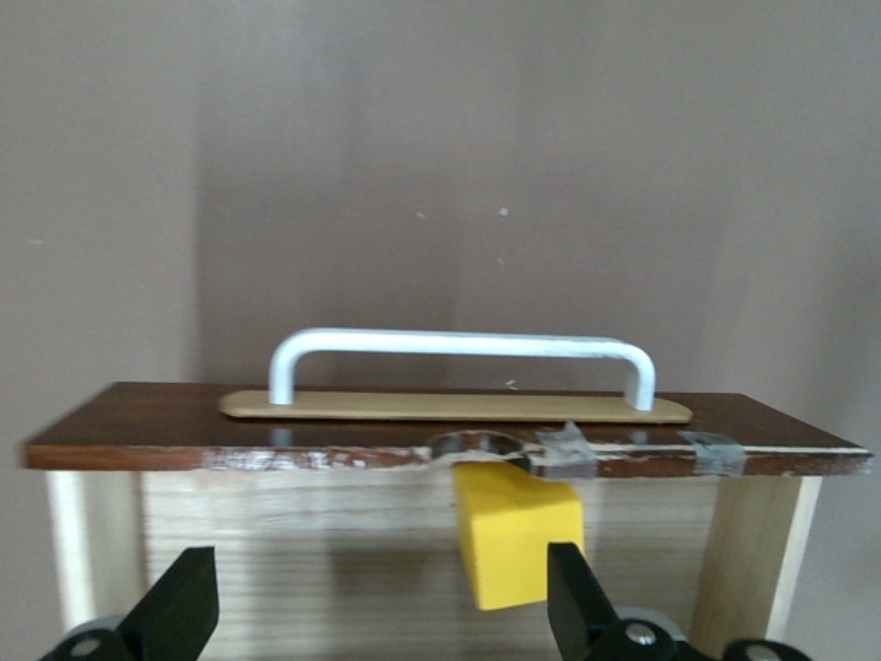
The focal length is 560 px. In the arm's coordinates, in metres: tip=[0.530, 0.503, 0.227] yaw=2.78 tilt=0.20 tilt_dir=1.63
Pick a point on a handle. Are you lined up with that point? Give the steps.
Handle: at (306, 341)
Spot straight below the gripper: (373, 343)
Gap right in the picture ≈ -0.026 m
Gap up in the picture ≈ 0.044 m
Picture right, in the arm's axes = (cos(yaw), sin(yaw)) = (cos(2.78), sin(2.78)) = (-0.935, 0.354)
Picture up, in the arm's axes = (-sin(yaw), cos(yaw)) = (-0.354, -0.935)
Move = gap right · picture right + gap up · picture up = -0.026 · (-0.935, 0.354) + 0.044 · (-0.354, -0.935) = (0.009, -0.050) m
Goal = tip + move = (0.530, 0.503) + (0.009, -0.050) = (0.539, 0.453) m
Distance to move = √(0.009² + (-0.050)²) = 0.051 m
Lined up (within 0.02 m)? 0.051 ≥ 0.02, so no
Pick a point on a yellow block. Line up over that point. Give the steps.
Yellow block: at (512, 513)
Spot straight below the gripper: (373, 343)
Gap right in the picture ≈ 0.052 m
Gap up in the picture ≈ -0.023 m
Picture right, in the arm's axes = (cos(yaw), sin(yaw)) = (cos(2.78), sin(2.78)) = (-0.935, 0.354)
Picture up, in the arm's axes = (-sin(yaw), cos(yaw)) = (-0.354, -0.935)
Move = gap right · picture right + gap up · picture up = 0.052 · (-0.935, 0.354) + (-0.023) · (-0.354, -0.935) = (-0.040, 0.040) m
Goal = tip + move = (0.530, 0.503) + (-0.040, 0.040) = (0.490, 0.543) m
Distance to move = √((-0.040)² + 0.040²) = 0.057 m
Lined up before the move (within 0.02 m)? 0.057 ≥ 0.02, so no
